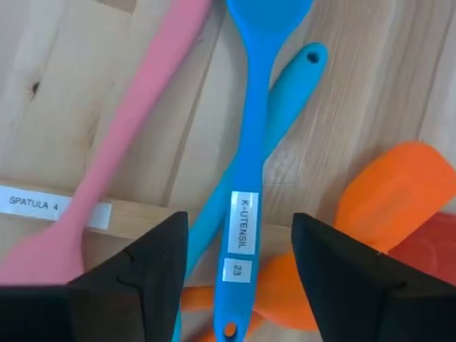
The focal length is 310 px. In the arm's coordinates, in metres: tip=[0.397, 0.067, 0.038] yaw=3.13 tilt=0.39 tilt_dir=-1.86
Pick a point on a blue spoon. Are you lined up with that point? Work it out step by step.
Blue spoon: pixel (267, 19)
Where the gripper would land: (232, 218)
Error right in the picture ≈ 0.017 m
Error up in the picture ≈ 0.090 m
Picture right, in the arm's axes = (cos(yaw), sin(yaw)) = (cos(3.13), sin(3.13)) = (-1.000, 0.012)
Picture up, in the arm's axes = (-sin(yaw), cos(yaw)) = (-0.012, -1.000)
Move = error right * picture right + error up * picture up = 0.017 * (-1.000, 0.012) + 0.090 * (-0.012, -1.000) = (-0.018, -0.090) m
Target = tip + move = (0.397, 0.067) + (-0.018, -0.090) = (0.379, -0.023) m
Length of the move = sqrt((-0.018)^2 + (-0.090)^2) = 0.092 m
Lined up (within 0.02 m)? 0.092 >= 0.02, so no
